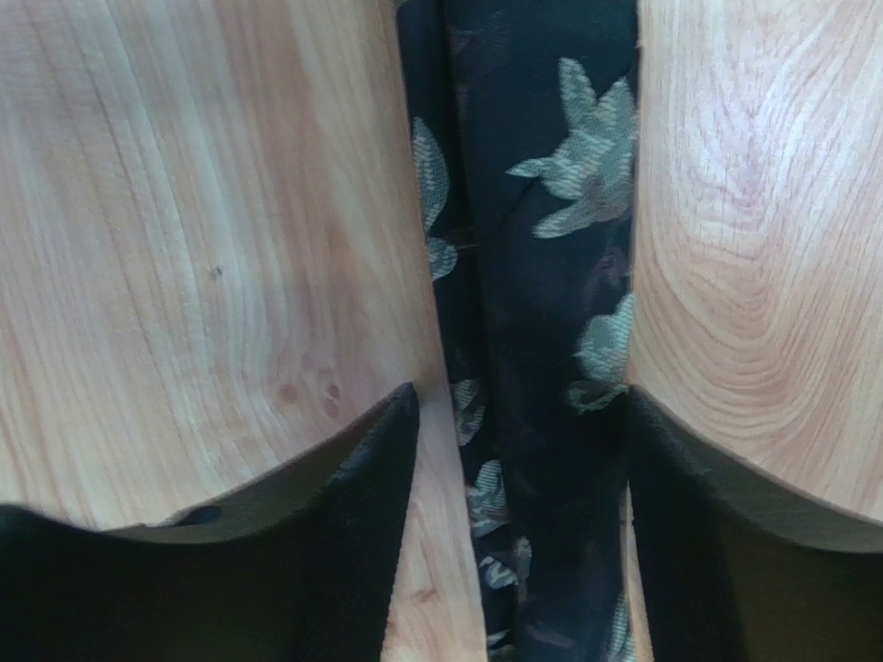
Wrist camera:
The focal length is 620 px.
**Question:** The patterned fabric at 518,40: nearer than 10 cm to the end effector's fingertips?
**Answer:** yep

